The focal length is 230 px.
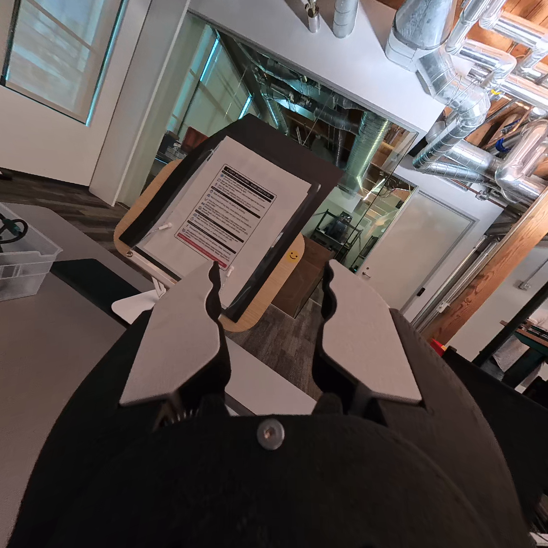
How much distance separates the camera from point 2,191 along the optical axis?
195.2cm

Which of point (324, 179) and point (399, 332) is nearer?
point (399, 332)

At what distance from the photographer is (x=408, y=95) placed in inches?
87.49

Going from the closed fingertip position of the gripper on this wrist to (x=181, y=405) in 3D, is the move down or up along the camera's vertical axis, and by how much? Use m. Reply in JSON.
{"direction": "down", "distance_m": 0.044}

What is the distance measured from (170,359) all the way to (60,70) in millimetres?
3602

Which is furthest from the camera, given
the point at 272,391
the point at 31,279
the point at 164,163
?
the point at 164,163

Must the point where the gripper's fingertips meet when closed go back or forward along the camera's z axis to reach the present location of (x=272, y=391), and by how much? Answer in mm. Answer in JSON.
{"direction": "forward", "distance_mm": 382}

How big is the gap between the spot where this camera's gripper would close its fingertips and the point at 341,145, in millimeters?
5494

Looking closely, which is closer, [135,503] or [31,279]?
[135,503]

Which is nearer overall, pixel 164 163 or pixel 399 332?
pixel 399 332

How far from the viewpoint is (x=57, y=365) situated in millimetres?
335

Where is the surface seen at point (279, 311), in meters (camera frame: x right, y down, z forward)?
(0.067, 0.478, 2.904)

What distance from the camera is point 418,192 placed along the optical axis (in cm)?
349.9

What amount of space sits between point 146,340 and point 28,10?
11.377 ft

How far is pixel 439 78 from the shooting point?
1.98 meters

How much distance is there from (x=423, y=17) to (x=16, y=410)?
9.609ft

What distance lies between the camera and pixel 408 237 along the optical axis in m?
3.63

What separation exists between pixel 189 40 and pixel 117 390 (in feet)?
13.17

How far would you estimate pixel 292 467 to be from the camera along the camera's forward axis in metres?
0.04

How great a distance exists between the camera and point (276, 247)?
1.434 feet

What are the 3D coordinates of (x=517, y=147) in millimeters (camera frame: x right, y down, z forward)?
(2427, -1260, 2294)

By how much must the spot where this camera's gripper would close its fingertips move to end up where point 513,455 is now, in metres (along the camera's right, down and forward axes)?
(0.696, 0.534, 0.522)

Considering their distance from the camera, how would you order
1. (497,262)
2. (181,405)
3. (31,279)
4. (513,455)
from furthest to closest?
(497,262) > (513,455) > (31,279) > (181,405)

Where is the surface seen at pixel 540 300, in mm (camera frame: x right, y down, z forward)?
(1492, 151, 1288)

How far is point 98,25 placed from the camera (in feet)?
7.58

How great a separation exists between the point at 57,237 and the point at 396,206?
13.528 feet

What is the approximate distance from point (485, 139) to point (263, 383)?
446.9cm
